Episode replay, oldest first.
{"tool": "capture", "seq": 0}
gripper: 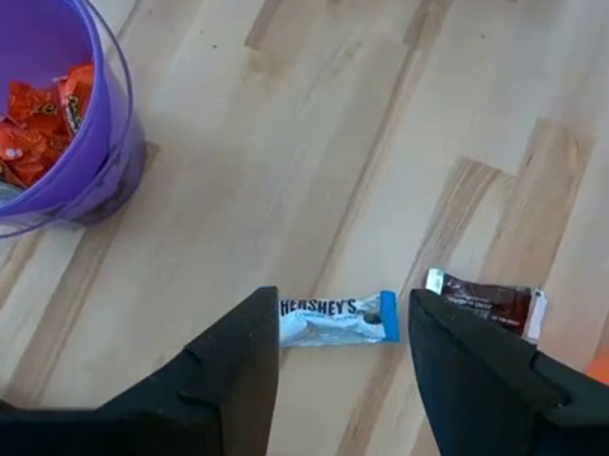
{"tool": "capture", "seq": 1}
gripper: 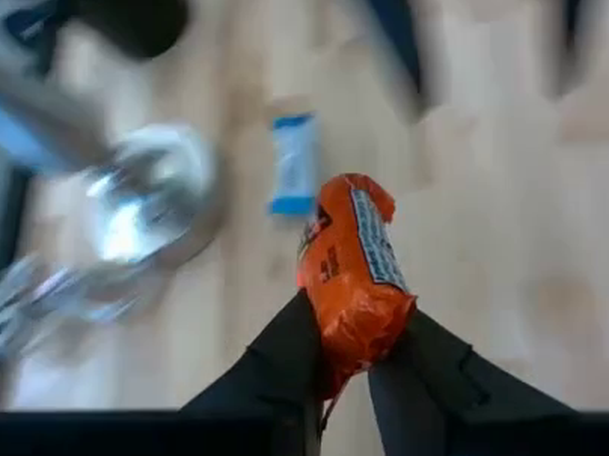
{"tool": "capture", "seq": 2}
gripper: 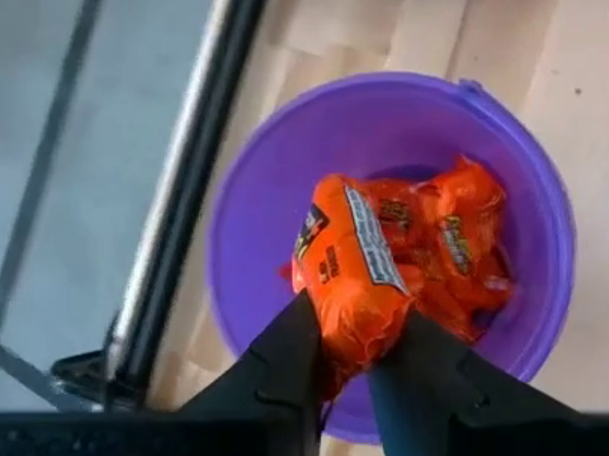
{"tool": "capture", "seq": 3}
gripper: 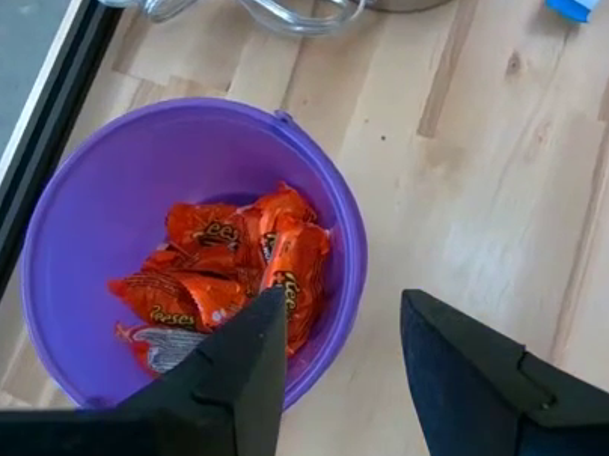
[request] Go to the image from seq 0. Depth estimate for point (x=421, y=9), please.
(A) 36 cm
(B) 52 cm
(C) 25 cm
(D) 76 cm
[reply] A
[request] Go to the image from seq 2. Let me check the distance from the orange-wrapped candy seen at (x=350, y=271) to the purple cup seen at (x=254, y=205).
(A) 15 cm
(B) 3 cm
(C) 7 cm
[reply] A
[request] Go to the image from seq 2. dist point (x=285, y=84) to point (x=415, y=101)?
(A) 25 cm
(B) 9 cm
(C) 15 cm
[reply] C
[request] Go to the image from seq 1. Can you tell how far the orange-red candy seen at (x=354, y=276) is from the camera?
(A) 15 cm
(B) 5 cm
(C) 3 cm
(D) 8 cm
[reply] D
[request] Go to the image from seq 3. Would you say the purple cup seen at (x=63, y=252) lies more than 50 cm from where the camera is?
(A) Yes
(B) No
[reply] B
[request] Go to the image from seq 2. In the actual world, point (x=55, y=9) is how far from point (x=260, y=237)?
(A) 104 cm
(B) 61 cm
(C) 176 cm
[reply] C
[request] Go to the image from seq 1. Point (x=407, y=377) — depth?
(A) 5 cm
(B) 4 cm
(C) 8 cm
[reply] C
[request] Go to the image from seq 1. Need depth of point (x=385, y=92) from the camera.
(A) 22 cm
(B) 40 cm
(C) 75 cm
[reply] B
